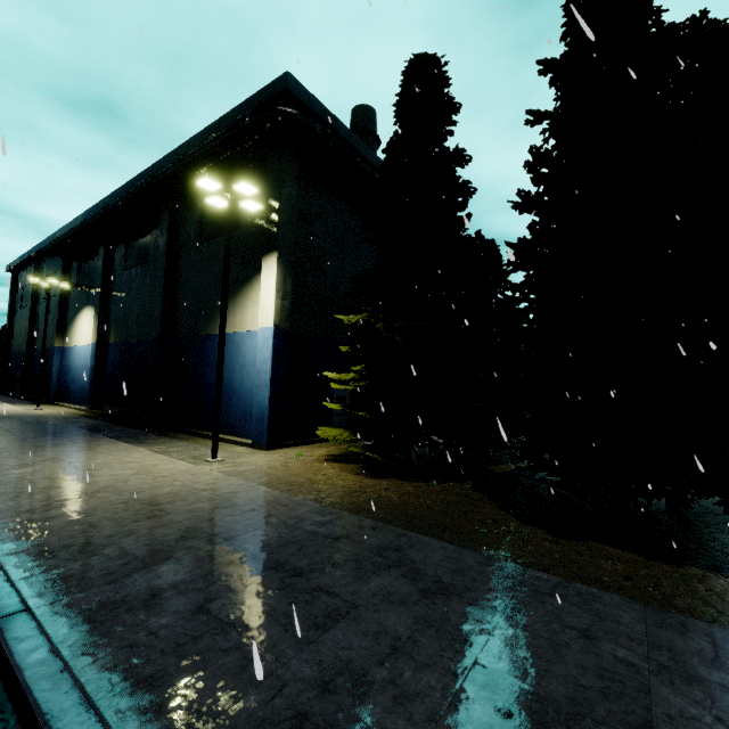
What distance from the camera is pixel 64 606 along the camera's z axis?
14.1 ft

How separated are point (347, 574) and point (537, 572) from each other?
2.90m

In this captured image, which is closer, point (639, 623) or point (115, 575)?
point (639, 623)

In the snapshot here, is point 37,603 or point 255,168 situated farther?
point 255,168

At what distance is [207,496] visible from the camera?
8.55 m

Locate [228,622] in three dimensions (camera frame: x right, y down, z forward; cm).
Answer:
(-154, 293, 413)

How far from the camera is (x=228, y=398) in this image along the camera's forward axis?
701 inches

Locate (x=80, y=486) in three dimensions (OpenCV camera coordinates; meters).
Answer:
(-6.88, 2.96, 8.82)

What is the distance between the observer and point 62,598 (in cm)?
444

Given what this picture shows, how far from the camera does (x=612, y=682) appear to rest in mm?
3496

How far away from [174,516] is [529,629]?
6.40 m

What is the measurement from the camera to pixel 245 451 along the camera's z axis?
14984 millimetres

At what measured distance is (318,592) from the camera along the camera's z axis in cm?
479

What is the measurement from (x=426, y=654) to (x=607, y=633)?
7.27 feet

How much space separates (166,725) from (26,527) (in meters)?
5.60

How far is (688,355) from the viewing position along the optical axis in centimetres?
664

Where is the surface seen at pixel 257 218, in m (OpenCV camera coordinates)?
(-5.09, -7.00, 17.42)

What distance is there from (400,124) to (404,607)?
16.1 metres

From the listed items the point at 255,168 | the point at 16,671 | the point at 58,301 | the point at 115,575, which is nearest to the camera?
the point at 16,671

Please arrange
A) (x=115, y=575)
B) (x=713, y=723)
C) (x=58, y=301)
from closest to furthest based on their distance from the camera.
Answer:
(x=713, y=723) → (x=115, y=575) → (x=58, y=301)

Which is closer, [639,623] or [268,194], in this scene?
[639,623]

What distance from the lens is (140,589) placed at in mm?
4699

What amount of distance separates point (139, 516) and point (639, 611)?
8305mm
